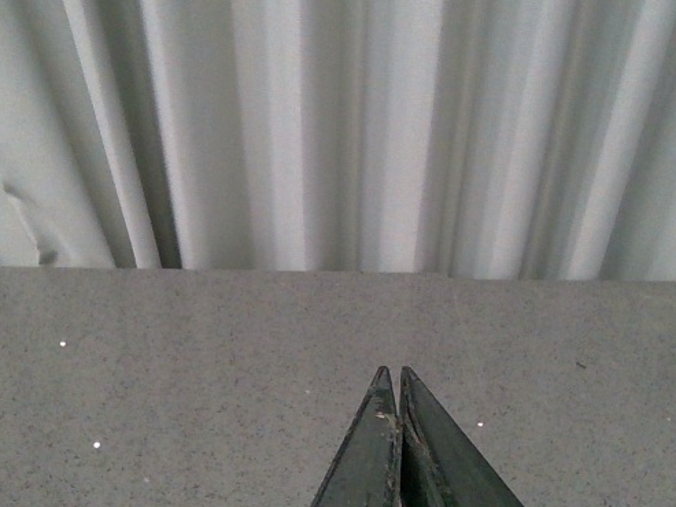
The depth at point <299, 210> is 25 inches.
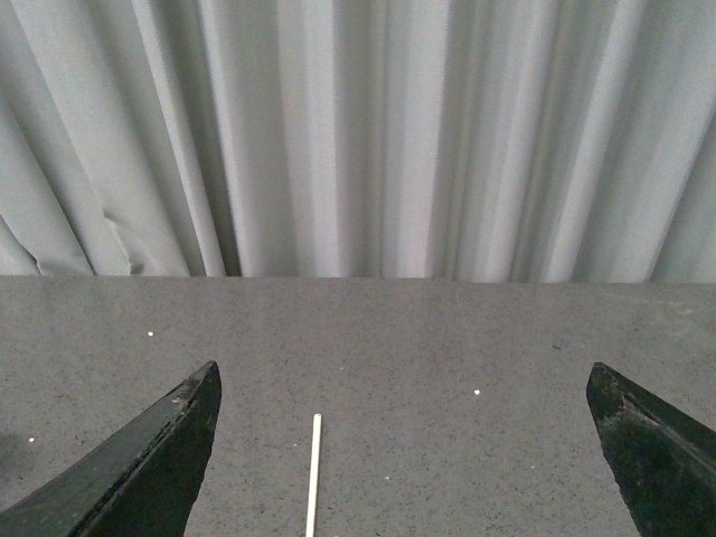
The depth at point <580, 316> is 24 inches.
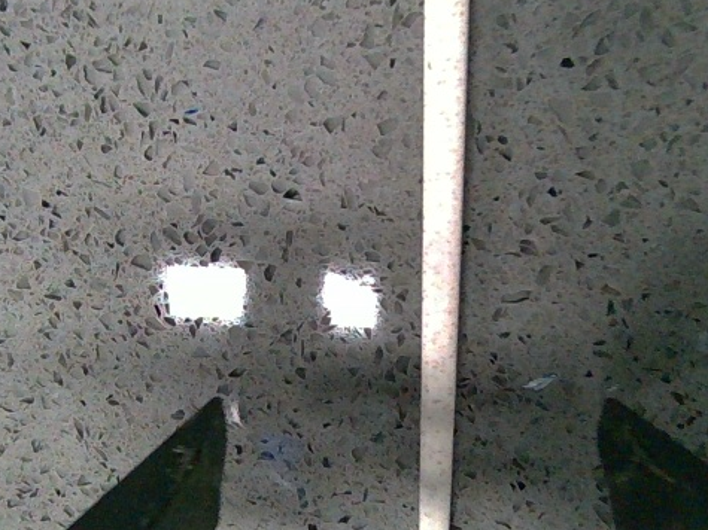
The depth at point <680, 203> is 4 inches.
